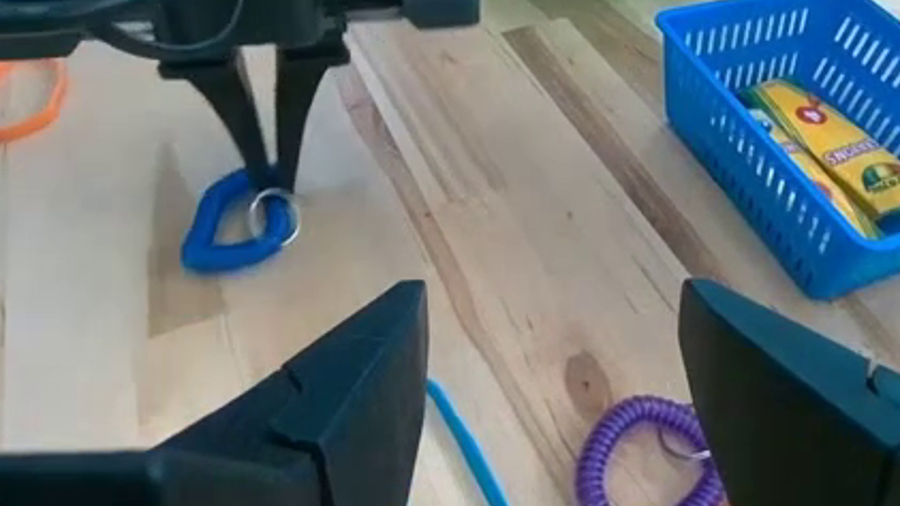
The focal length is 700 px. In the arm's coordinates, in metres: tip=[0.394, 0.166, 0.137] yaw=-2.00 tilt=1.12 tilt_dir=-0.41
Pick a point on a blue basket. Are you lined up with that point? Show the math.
Blue basket: pixel (864, 133)
Spot straight below the gripper: below the image
Gap right in the image ≈ 0.157 m
Gap up in the image ≈ 0.185 m
Image right, in the arm's axes = (cos(yaw), sin(yaw)) = (cos(-2.00), sin(-2.00)) = (-0.416, -0.909)
Image up, in the arm's axes = (-sin(yaw), cos(yaw)) = (0.909, -0.416)
Move = gap right × image right + gap up × image up = 0.157 × (-0.416, -0.909) + 0.185 × (0.909, -0.416) = (0.103, -0.220) m
New position = tip + move = (0.394, 0.166) + (0.103, -0.220) = (0.497, -0.054) m
Distance to move = √(0.103² + (-0.220)²) = 0.243 m
Lined up (within 0.02 m)? 0.243 ≥ 0.02, so no
